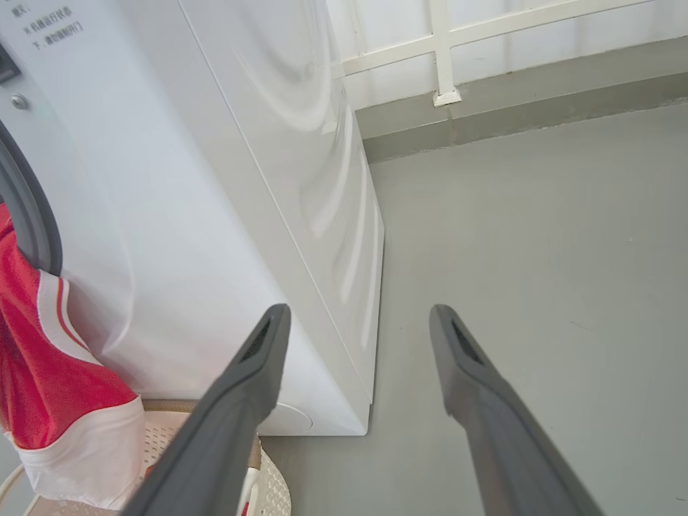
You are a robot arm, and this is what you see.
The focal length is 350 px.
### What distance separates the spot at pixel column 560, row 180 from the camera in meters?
0.751 meters.

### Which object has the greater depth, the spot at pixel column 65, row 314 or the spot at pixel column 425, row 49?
The spot at pixel column 425, row 49.

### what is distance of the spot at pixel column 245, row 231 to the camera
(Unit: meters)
0.230 meters.

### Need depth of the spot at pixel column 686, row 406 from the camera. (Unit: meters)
0.367 meters.

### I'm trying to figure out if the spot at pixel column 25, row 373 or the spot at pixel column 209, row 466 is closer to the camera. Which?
The spot at pixel column 209, row 466.

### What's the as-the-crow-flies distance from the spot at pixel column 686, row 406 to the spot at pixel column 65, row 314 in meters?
0.652 meters.

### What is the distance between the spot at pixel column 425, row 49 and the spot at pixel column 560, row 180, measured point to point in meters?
0.521 meters.

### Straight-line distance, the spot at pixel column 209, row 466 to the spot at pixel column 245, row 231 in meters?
0.183 meters.

